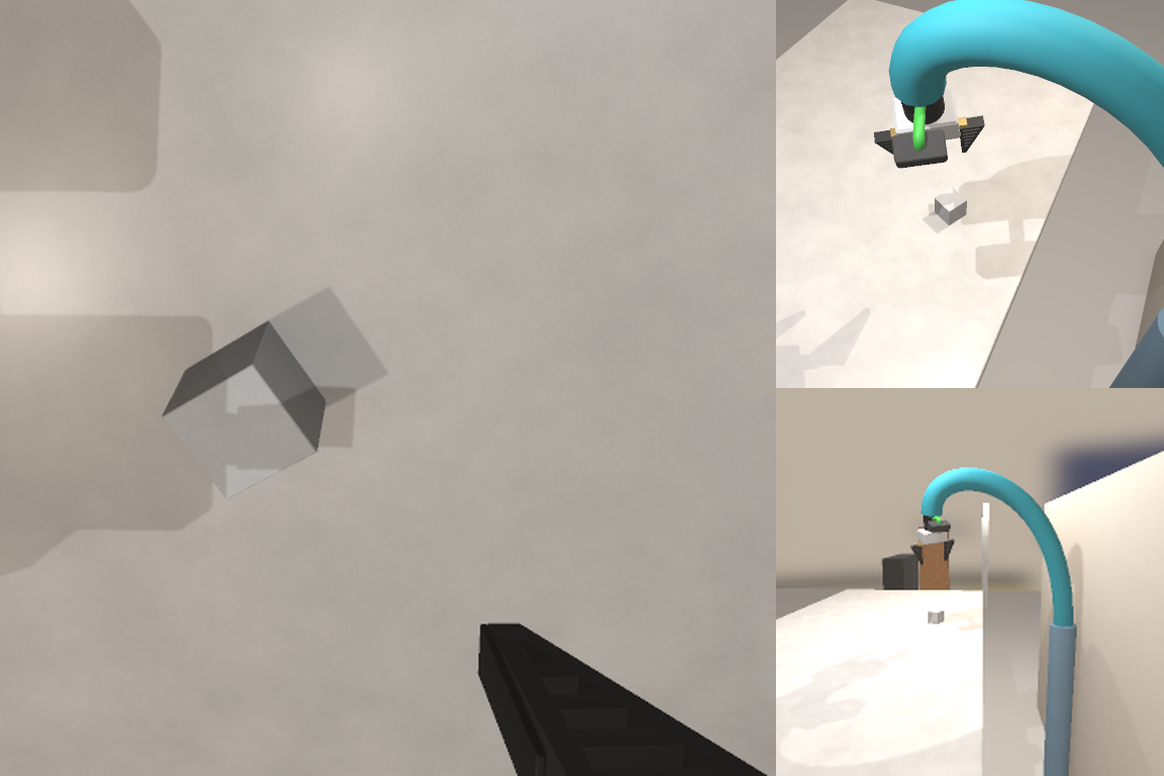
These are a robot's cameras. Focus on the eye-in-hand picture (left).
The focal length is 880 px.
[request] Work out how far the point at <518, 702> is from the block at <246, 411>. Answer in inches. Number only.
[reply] 9
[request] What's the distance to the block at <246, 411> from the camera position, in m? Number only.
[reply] 0.33
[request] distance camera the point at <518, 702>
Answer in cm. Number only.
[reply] 12
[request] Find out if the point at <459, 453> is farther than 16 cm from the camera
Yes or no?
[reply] Yes
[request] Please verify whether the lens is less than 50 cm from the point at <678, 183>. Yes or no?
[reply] Yes
